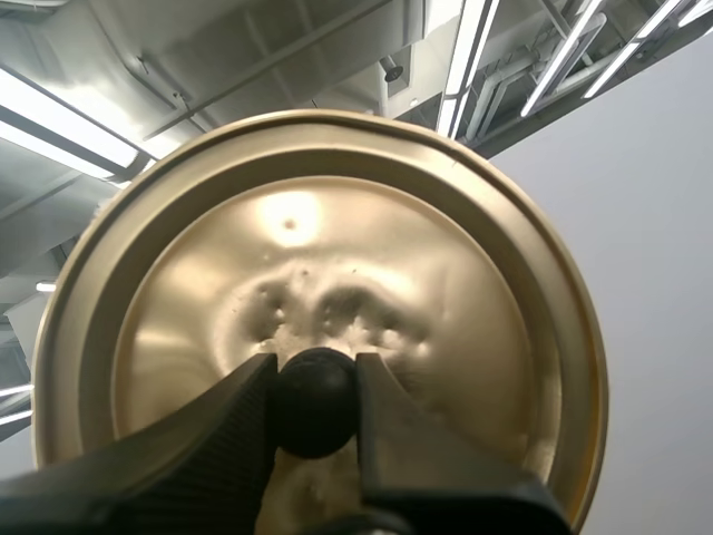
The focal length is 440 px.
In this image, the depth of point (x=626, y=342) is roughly 51 centimetres.
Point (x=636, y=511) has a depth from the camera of 46 centimetres.
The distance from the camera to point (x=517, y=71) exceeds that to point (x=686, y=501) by 306 centimetres.
